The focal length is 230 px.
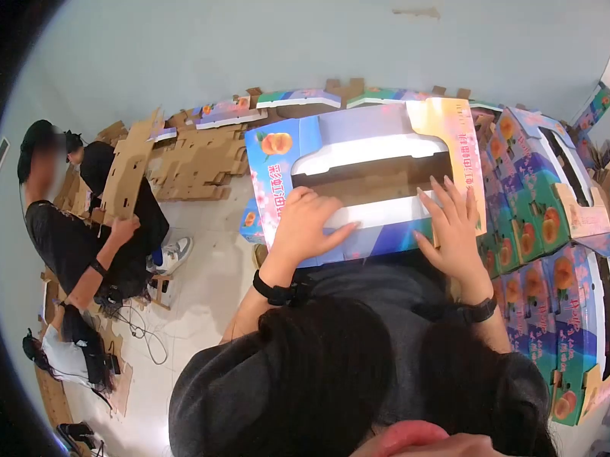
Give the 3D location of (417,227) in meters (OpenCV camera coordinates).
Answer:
(0.186, -0.002, 0.356)

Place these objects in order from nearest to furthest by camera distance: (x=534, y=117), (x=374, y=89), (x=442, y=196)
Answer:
(x=442, y=196) → (x=534, y=117) → (x=374, y=89)

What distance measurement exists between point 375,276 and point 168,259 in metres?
1.072

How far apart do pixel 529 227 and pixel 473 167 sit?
0.277 meters

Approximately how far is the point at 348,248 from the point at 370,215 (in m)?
0.066

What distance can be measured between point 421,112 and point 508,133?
376mm

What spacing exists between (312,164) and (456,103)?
0.879 ft

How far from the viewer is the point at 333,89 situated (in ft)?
3.669

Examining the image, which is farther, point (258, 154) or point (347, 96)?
point (347, 96)

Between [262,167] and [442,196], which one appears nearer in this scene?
[442,196]

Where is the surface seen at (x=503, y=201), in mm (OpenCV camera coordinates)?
(558, -79, 483)

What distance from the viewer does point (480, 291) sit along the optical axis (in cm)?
28.1

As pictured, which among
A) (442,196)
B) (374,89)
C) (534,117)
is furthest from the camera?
(374,89)

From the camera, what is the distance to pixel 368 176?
0.434 meters

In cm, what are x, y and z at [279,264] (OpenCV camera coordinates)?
(-4.0, 5.4, 35.3)

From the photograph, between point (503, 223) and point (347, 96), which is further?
point (347, 96)

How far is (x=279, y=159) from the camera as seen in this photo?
1.185 ft

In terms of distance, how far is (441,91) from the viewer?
3.114 ft

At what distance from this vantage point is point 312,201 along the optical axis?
360 mm

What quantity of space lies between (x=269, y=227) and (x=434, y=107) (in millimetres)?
336

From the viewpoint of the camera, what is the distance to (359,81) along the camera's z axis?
1057 mm

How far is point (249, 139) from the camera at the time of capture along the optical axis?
0.368 meters

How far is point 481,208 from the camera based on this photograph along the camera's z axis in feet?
1.063
